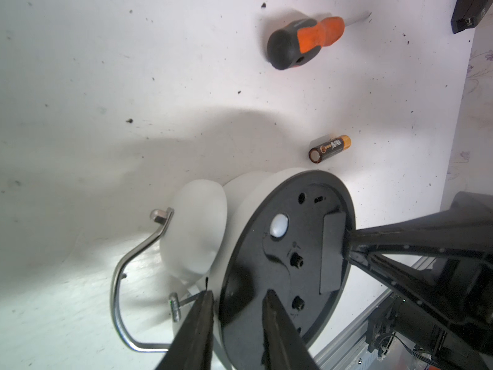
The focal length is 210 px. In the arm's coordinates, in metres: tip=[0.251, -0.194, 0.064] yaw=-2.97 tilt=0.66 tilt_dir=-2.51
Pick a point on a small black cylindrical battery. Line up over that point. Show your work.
Small black cylindrical battery: at (329, 148)
Spot straight below the gripper: (239, 299)
Gap right in the image ≈ 0.130 m
Gap up in the image ≈ 0.060 m
Image right, in the arm's axes = (cos(yaw), sin(yaw)) = (cos(-2.97), sin(-2.97)) = (-0.985, -0.171)
Image up, in the arm's axes = (-sin(yaw), cos(yaw)) = (0.171, -0.985)
Move = gap right × image right + gap up × image up = 0.130 × (-0.985, -0.171) + 0.060 × (0.171, -0.985) = (-0.118, -0.081) m
Goal = tip + move = (0.251, -0.194) + (-0.118, -0.081) = (0.133, -0.275) m
Length of the move = √((-0.118)² + (-0.081)²) = 0.143 m
Lined up before the move (within 0.02 m)? 0.143 ≥ 0.02, so no
